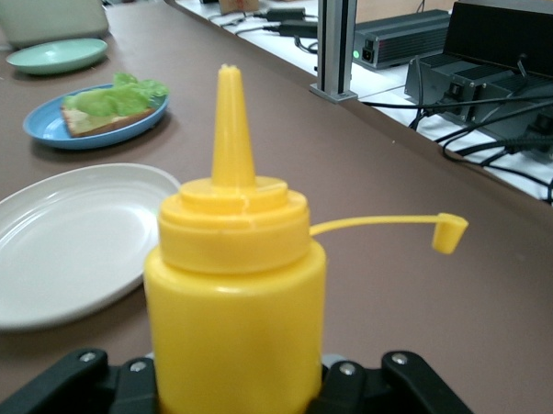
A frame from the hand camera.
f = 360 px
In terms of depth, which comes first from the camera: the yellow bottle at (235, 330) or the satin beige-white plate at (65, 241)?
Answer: the yellow bottle
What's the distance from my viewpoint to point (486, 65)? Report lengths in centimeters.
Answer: 48.4 centimeters
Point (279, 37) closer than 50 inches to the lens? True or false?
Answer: true
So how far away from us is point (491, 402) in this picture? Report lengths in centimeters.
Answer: 20.4 centimeters
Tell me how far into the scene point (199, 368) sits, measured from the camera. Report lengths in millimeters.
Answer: 83 millimeters
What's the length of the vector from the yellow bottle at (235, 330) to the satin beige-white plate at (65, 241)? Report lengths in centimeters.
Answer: 30.2 centimeters
